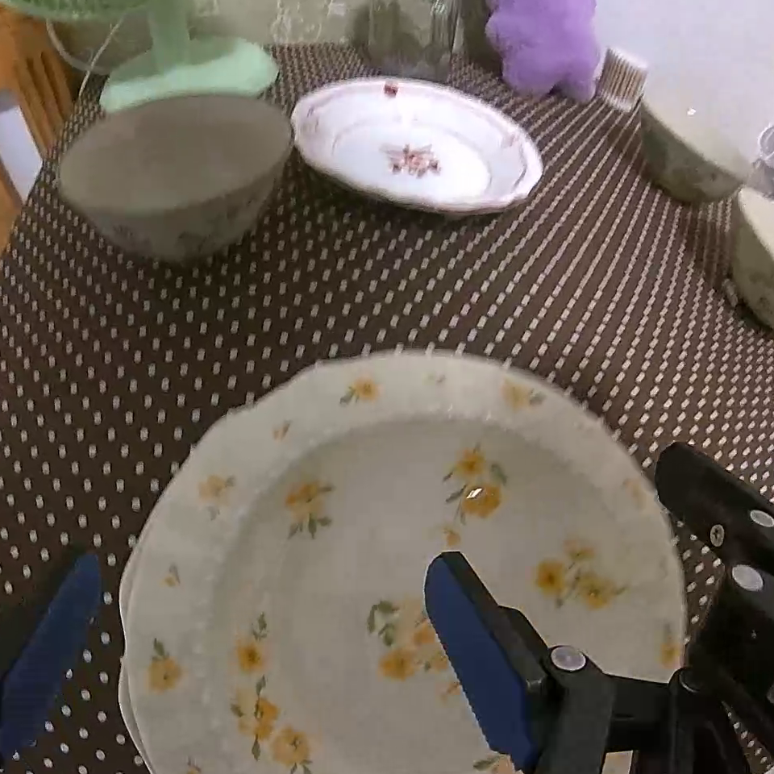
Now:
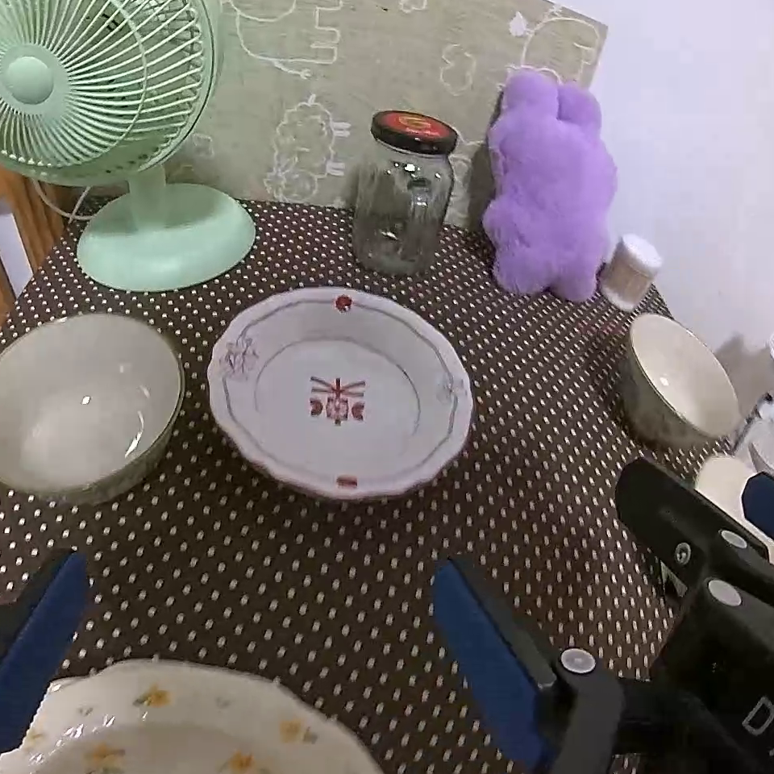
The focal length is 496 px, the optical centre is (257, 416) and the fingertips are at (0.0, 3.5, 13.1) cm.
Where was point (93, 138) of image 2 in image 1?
out of view
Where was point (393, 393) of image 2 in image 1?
[460, 154]
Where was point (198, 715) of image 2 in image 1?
[417, 400]
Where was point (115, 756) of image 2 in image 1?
[323, 496]
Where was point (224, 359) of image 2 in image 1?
[300, 130]
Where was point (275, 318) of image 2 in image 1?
[334, 102]
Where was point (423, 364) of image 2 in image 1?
[481, 130]
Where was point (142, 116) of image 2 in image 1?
out of view
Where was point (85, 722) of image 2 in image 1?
[285, 445]
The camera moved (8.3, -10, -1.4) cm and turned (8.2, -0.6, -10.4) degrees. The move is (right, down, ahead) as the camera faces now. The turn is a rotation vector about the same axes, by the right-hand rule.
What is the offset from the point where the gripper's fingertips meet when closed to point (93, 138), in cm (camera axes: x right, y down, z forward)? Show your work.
Match in image 1: out of view, so can't triangulate
Depth ≈ 26.4 cm
Right of the camera ≈ -10.3 cm
Down from the camera ≈ -17.5 cm
Offset = (right, down, depth) − fingertips = (-10.3, -17.5, 26.4) − (0.0, 3.5, 13.1) = (-10.3, -21.0, 13.3) cm
Would closing now pinch that exact spot? no
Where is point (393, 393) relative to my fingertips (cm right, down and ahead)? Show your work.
Match in image 1: (460, 154)
Lens distortion: too large to triangulate
Depth ≈ 33.8 cm
Right of the camera ≈ 9.5 cm
Down from the camera ≈ -1.6 cm
Offset = (right, down, depth) − fingertips = (9.5, -1.6, 33.8) − (0.0, 3.5, 13.1) = (9.5, -5.1, 20.7) cm
Would closing now pinch that exact spot? no
